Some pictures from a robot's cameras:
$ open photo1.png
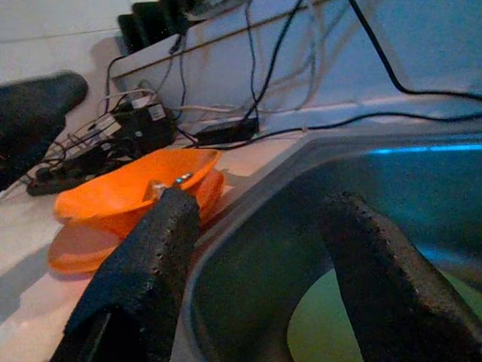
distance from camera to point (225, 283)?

Approx. 30 cm

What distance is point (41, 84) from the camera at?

Approx. 15 cm

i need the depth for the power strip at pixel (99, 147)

Approx. 63 cm

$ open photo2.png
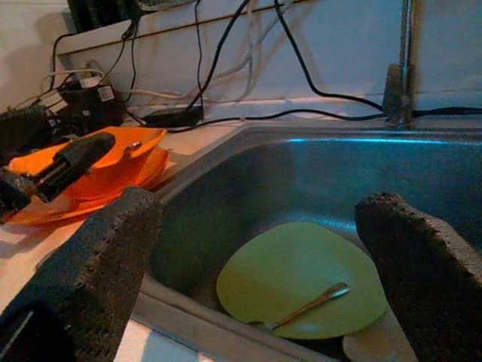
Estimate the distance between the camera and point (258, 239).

Approx. 52 cm

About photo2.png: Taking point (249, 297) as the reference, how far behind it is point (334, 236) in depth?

Approx. 8 cm

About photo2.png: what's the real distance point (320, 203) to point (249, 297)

Approx. 21 cm

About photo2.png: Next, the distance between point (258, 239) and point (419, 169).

Approx. 27 cm

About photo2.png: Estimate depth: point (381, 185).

Approx. 46 cm

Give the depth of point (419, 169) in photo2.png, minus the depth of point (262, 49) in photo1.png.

-11 cm

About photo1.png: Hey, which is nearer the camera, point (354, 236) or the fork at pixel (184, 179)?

Point (354, 236)

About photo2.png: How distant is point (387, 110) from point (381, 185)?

Approx. 11 cm

